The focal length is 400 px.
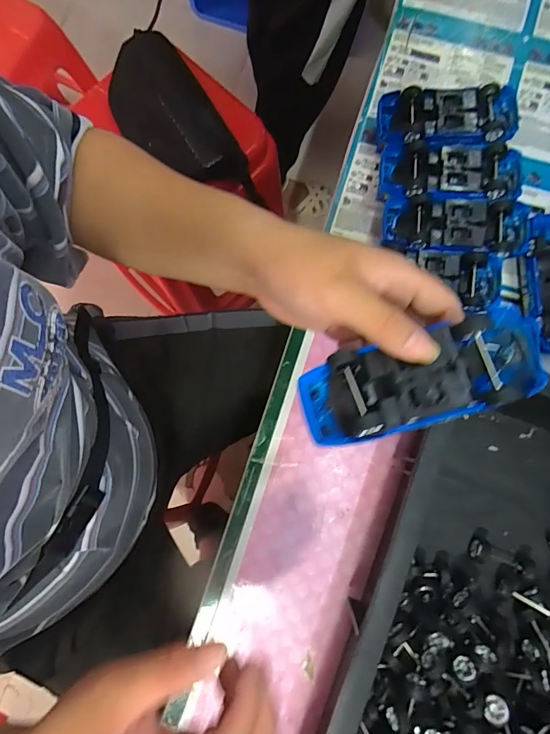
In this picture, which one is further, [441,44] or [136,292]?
[136,292]

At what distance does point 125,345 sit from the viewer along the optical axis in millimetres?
503

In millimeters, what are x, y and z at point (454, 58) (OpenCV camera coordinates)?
(209, -359, 461)

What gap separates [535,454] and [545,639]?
15.3cm

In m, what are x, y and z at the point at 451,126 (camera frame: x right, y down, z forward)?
(0.178, -0.242, 0.400)

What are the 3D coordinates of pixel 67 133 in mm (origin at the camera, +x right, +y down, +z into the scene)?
(-162, -183, 310)

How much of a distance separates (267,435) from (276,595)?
0.143 metres

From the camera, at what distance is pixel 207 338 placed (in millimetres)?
523

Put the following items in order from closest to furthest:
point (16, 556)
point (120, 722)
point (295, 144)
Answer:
1. point (120, 722)
2. point (16, 556)
3. point (295, 144)

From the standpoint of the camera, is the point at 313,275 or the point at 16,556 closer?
the point at 313,275

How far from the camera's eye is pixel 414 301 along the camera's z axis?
246mm

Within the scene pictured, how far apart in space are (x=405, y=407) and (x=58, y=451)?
0.848 feet

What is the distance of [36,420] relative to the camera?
10.37 inches

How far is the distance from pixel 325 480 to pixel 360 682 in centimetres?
15.1

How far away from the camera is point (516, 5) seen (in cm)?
47.8

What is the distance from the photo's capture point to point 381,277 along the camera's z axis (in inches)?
9.20

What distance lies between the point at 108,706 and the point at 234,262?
25.7 centimetres

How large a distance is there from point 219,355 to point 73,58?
34.09 inches

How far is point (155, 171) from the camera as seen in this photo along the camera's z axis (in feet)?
1.033

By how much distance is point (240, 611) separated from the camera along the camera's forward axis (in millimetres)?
357

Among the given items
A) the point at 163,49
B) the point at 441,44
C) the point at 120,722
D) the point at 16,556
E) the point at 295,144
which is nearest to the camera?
the point at 120,722

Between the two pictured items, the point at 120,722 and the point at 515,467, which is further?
the point at 515,467

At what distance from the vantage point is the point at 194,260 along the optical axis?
290mm
